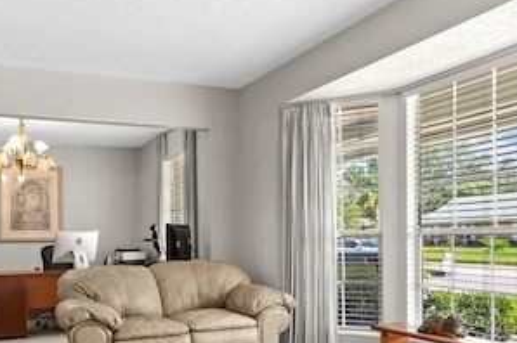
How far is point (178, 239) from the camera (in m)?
5.494
